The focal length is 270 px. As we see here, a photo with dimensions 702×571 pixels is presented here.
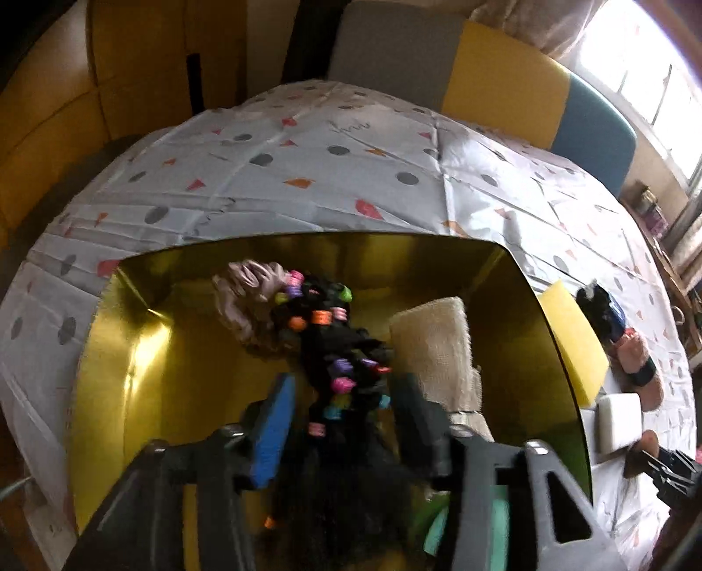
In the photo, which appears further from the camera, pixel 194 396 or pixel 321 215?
pixel 321 215

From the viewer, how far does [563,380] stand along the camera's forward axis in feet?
0.384

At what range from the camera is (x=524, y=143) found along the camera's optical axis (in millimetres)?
560

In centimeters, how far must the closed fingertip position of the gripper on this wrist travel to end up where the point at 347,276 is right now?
7.6

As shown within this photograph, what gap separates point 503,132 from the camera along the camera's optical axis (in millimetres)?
594

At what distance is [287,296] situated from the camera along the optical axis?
0.134 metres

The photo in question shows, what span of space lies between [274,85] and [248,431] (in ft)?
4.496

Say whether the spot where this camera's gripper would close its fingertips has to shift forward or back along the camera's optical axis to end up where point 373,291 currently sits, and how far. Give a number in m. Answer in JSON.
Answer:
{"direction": "forward", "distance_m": 0.064}

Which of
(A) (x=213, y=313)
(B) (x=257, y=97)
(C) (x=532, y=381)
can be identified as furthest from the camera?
(B) (x=257, y=97)

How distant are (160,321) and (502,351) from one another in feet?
0.823

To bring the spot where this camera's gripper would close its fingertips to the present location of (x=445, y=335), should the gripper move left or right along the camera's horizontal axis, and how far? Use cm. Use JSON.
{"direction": "right", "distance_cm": 5.4}

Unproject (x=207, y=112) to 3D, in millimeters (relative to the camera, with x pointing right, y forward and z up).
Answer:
(-289, 405, 409)

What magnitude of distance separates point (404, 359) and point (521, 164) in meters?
0.549

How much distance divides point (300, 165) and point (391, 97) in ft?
1.426

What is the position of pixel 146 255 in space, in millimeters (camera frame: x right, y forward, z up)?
(-127, 137, 33)

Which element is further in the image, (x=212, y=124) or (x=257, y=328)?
(x=212, y=124)

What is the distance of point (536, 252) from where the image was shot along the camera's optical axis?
0.859 feet

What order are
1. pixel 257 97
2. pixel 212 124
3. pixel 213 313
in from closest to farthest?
pixel 213 313 → pixel 212 124 → pixel 257 97

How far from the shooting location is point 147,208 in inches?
9.11

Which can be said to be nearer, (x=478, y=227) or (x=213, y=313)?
(x=213, y=313)

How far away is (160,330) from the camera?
16.2 cm

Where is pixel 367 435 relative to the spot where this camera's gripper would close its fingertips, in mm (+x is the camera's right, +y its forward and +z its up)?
(11, -12, -26)

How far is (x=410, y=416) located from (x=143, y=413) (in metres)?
0.164

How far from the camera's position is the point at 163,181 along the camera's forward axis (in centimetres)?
25.9

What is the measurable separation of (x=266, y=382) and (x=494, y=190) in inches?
15.19

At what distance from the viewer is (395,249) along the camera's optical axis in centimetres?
16.8

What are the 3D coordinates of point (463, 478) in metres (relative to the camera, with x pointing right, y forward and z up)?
(0.029, 0.053, -0.043)
